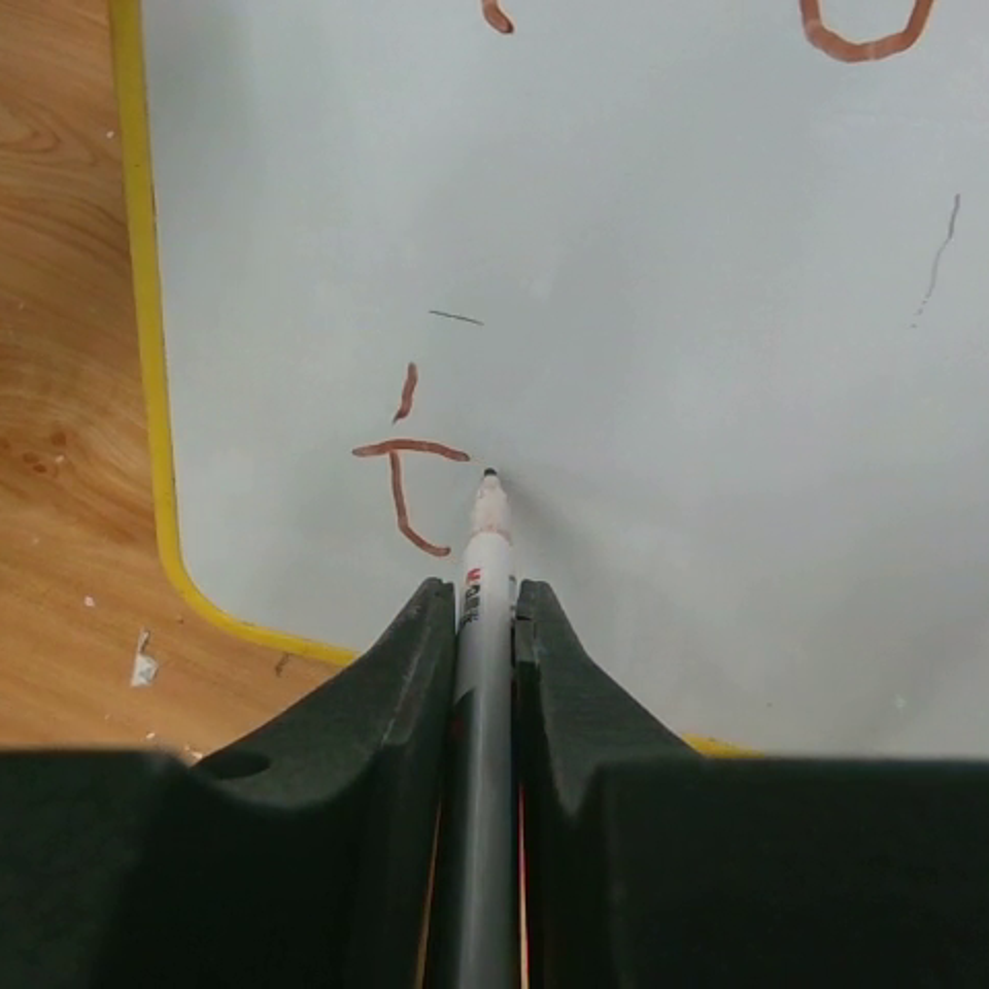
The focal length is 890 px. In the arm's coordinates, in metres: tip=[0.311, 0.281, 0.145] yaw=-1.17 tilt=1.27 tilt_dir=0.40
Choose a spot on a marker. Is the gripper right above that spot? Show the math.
Marker: at (487, 619)
Going straight down, the gripper lands at: (492, 606)
Error right in the picture ≈ 0.000 m
Error up in the picture ≈ -0.007 m
Picture right, in the arm's axes = (cos(yaw), sin(yaw)) = (cos(-1.17), sin(-1.17)) = (0.390, -0.921)
Picture up, in the arm's axes = (-sin(yaw), cos(yaw)) = (0.921, 0.390)
Move = error right · picture right + error up · picture up = 0.000 · (0.390, -0.921) + (-0.007) · (0.921, 0.390) = (-0.006, -0.003) m
Target = tip + move = (0.311, 0.281) + (-0.006, -0.003) = (0.305, 0.278) m
Distance to move = √((-0.006)² + (-0.003)²) = 0.007 m
Lined up (within 0.02 m)? 0.007 < 0.02, so yes
